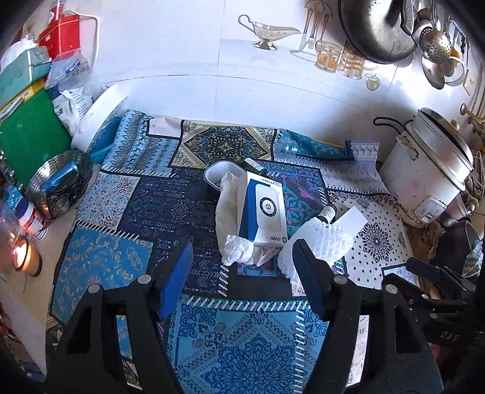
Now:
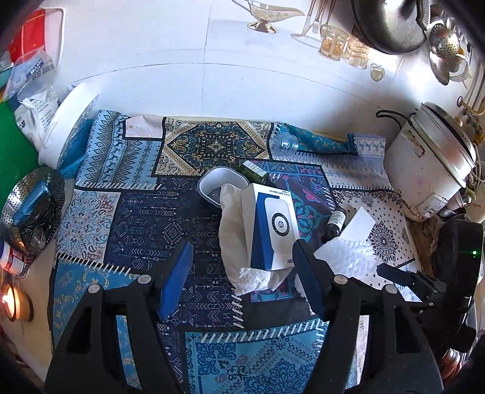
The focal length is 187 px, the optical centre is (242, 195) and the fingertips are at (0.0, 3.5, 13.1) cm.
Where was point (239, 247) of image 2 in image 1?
[231, 224]
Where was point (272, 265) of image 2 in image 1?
[256, 237]
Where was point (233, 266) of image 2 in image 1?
[224, 237]
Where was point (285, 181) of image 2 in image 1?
[282, 179]
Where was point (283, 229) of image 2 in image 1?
[270, 211]
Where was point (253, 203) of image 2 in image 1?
[245, 187]
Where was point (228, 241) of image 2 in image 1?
[222, 218]
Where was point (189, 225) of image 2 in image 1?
[193, 205]
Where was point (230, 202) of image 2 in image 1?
[228, 187]
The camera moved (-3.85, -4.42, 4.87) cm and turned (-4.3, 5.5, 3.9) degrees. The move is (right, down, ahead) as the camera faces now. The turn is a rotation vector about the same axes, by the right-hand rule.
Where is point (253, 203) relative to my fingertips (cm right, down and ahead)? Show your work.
Match in image 1: (245, 187)
Lens distortion: small
With the camera's turn undone = (245, 187) rotated by (4.3, -5.5, -3.9) degrees = (226, 173)
Disparity in y = 173 - 203 = -30 px
Pixels from centre = 173 - 195 = -22 px
Depth = (focal length * move down - pixels from centre * move ahead) / disparity = (187 * (-4.42) - (-22) * 4.87) / (-30) = (-826.54 - (-107.14)) / (-30) = -719.4 / (-30) = 24.0 cm
Right of the camera = (x - centre x) * depth / focal length = (253 - 242) * 24.0 / 187 = 1.4 cm
Down from the camera = (y - centre y) * depth / focal length = (203 - 195) * 24.0 / 187 = 1.0 cm
Offset = (right, down, depth) - fingertips = (1.4, 1.0, 24.0) - (0.0, 3.5, 13.1) = (1.4, -2.5, 10.9) cm
Is that point where the fingertips would close? no
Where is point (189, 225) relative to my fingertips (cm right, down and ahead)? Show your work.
Match in image 1: (193, 205)
Lens distortion: small
With the camera's turn undone = (193, 205) rotated by (4.3, -5.5, -3.9) degrees = (174, 195)
Disparity in y = 195 - 225 = -30 px
Pixels from centre = 195 - 195 = 0 px
Depth = (focal length * move down - pixels from centre * move ahead) / disparity = (187 * (-4.42) - 0 * 4.87) / (-30) = (-826.54 - 0) / (-30) = -826.54 / (-30) = 27.6 cm
Right of the camera: about -8.2 cm
Down from the camera: about 4.5 cm
Offset = (right, down, depth) - fingertips = (-8.2, 4.5, 27.6) - (0.0, 3.5, 13.1) = (-8.2, 1.0, 14.5) cm
Is that point where the fingertips would close? no
